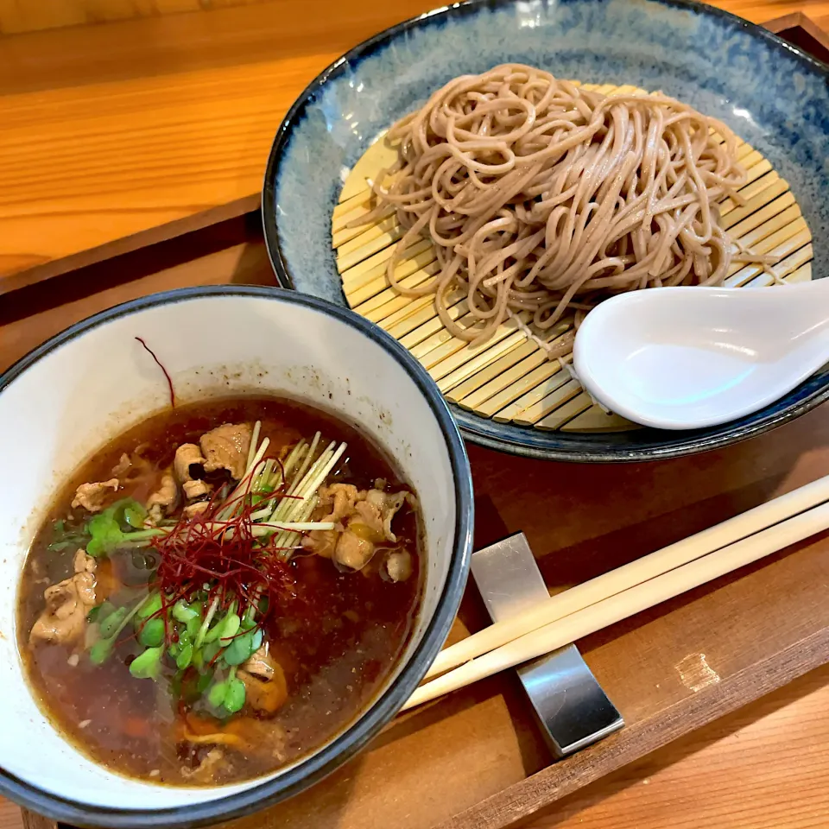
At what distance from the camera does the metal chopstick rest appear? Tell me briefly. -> Depth: 27.4 cm.
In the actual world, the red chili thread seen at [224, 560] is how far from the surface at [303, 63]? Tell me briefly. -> Close to 26.8 cm.
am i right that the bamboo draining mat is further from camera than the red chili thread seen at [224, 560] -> yes
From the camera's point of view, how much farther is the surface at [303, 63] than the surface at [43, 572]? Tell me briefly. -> Around 17.7 cm deeper.
